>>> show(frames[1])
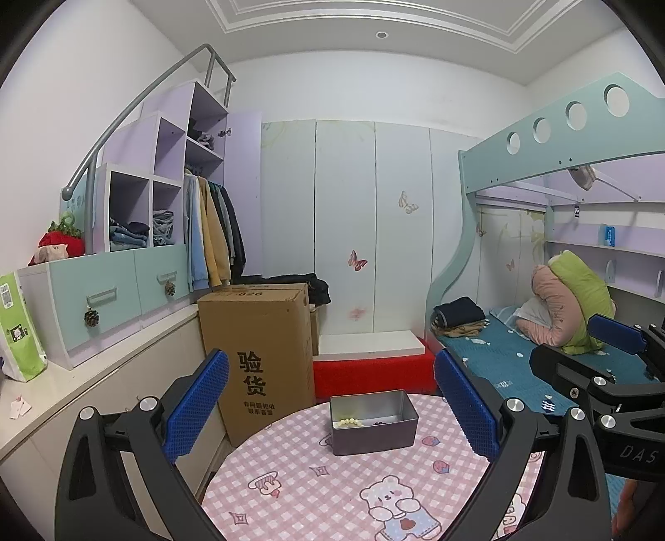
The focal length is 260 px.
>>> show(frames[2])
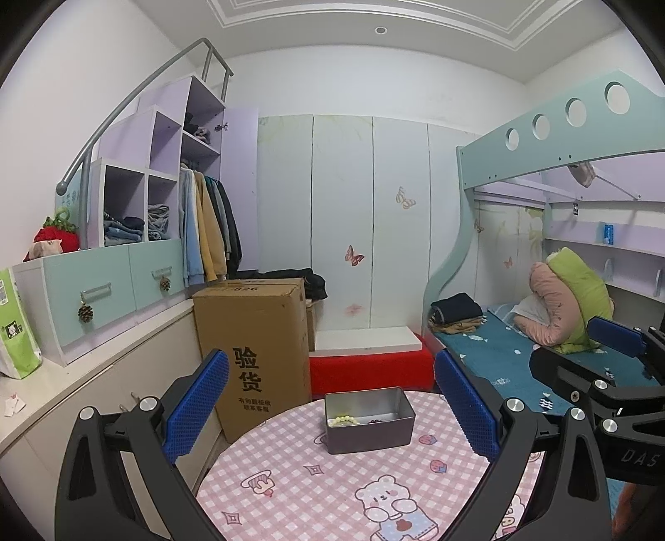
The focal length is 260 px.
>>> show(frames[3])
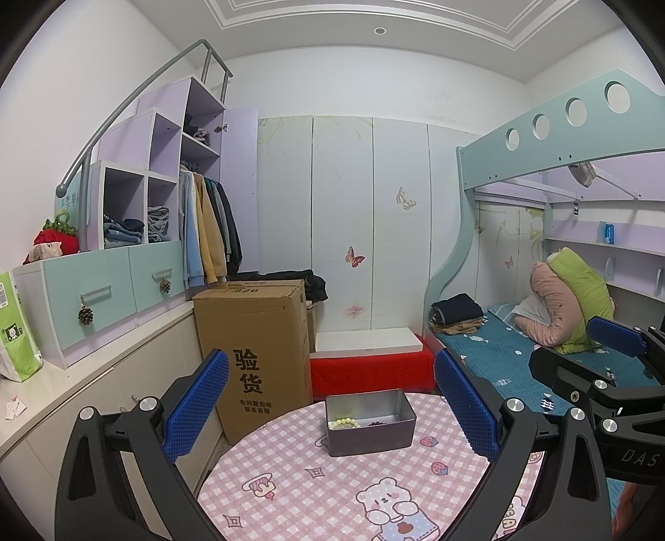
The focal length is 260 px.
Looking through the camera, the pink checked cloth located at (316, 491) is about 0.9 ft away.
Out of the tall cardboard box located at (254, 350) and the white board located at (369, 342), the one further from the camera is the white board.
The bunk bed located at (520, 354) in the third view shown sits 3.6 ft from the camera.
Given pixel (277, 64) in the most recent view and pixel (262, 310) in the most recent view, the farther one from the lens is pixel (277, 64) in the most recent view.
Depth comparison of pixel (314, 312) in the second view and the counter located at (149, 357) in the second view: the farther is pixel (314, 312) in the second view.
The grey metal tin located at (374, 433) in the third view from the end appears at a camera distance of 1.2 ft.
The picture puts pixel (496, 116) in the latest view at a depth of 4.9 ft.
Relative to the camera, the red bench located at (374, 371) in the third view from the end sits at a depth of 4.7 ft.
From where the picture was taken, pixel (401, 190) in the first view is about 5.3 ft away.
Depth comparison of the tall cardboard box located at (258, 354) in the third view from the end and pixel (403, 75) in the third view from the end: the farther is pixel (403, 75) in the third view from the end.
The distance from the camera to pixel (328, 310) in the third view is 5.7 ft.
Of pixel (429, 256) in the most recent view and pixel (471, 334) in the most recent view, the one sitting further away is pixel (429, 256) in the most recent view.
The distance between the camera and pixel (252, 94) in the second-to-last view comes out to 4.8 ft.
